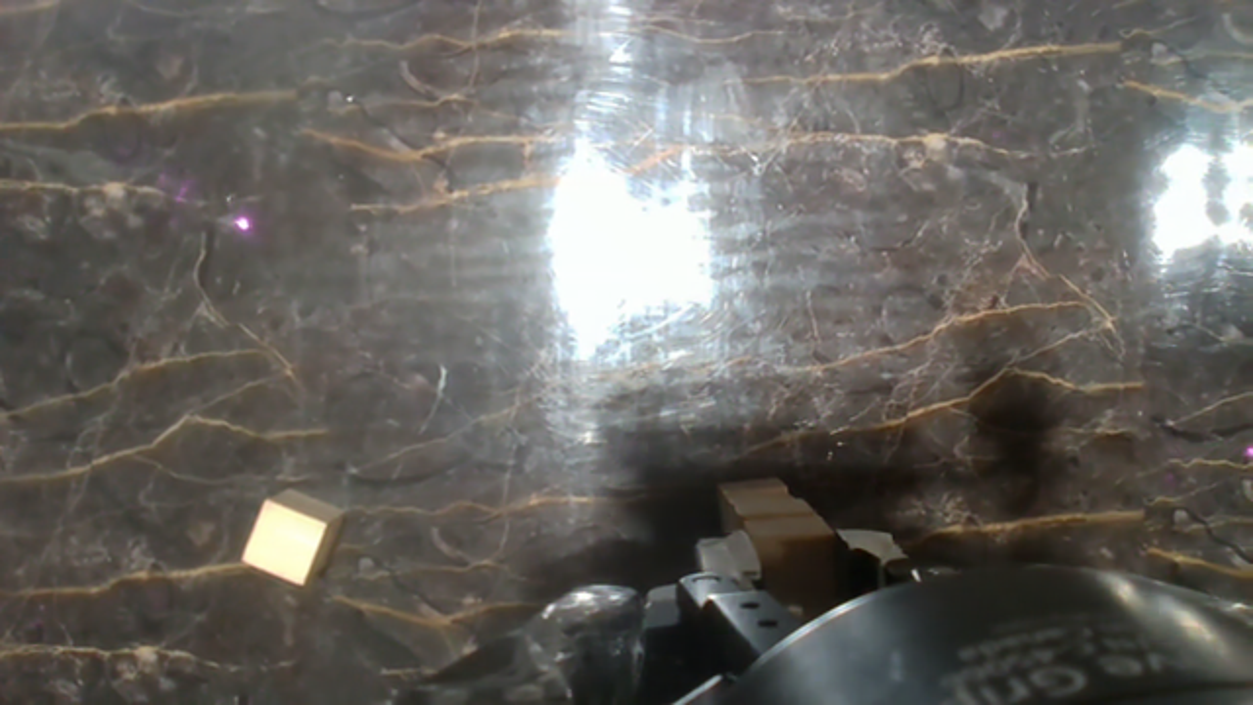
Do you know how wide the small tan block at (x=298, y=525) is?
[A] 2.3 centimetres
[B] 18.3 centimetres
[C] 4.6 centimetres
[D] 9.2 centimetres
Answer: A
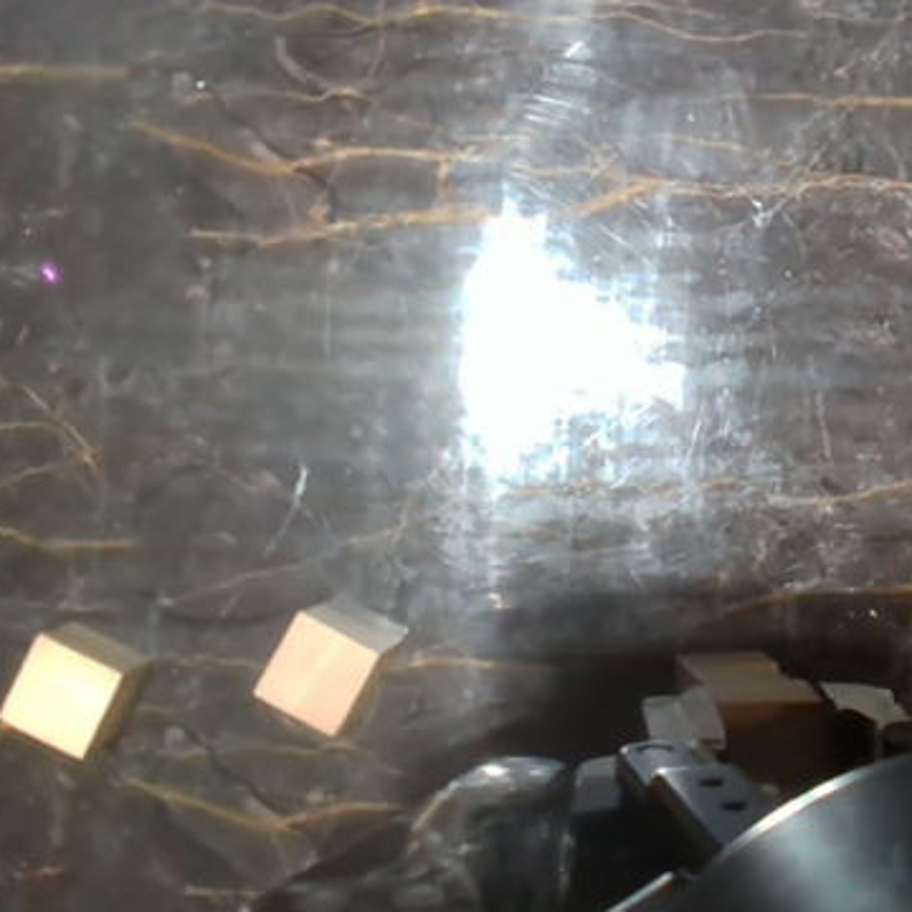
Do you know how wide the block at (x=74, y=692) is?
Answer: 2.2 centimetres.
